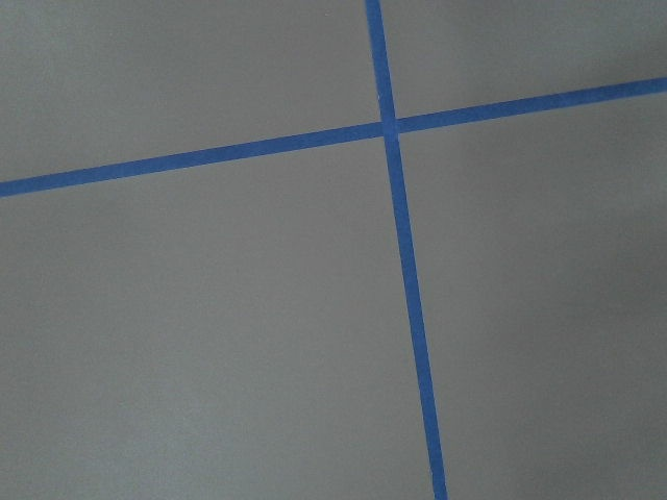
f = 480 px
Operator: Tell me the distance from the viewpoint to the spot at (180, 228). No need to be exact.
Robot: 0.34 m.
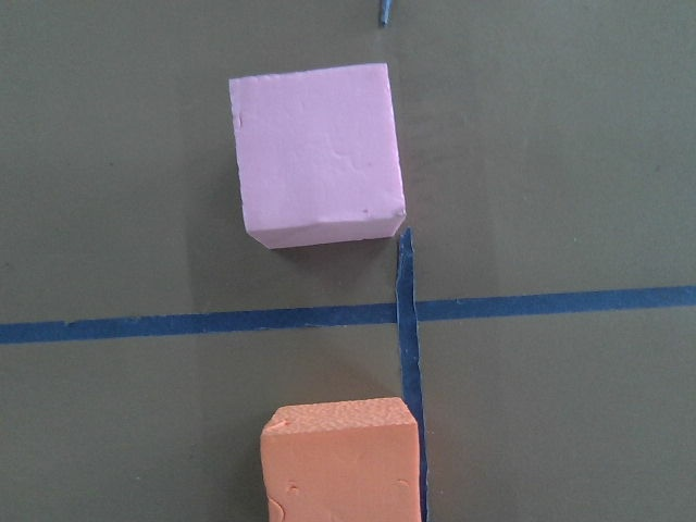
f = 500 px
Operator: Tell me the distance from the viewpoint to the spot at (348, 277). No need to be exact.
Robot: 0.25 m.
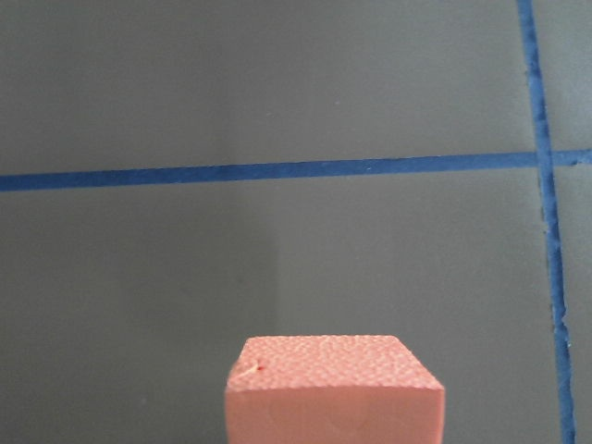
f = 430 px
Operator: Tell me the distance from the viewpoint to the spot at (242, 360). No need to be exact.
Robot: 0.14 m.
